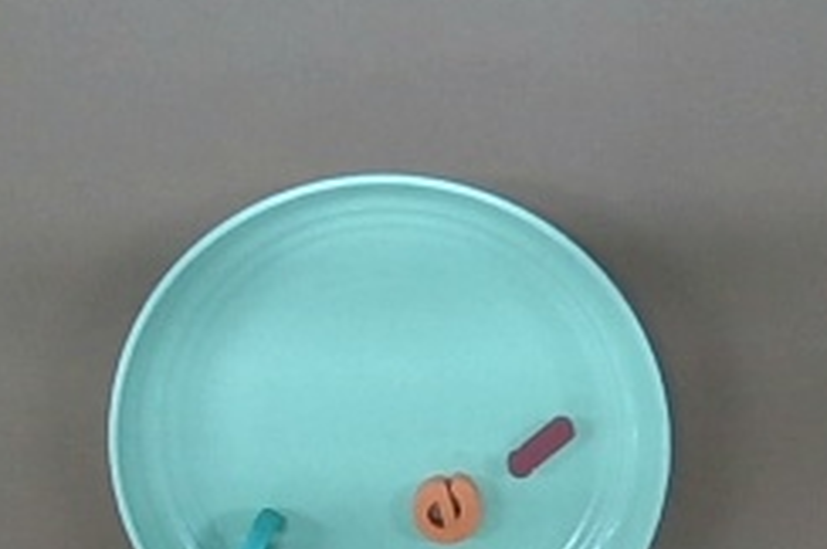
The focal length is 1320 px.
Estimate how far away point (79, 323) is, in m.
0.47
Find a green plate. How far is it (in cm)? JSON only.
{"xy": [364, 340], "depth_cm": 47.3}
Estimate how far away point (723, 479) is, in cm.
49.3
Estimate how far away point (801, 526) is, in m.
0.50
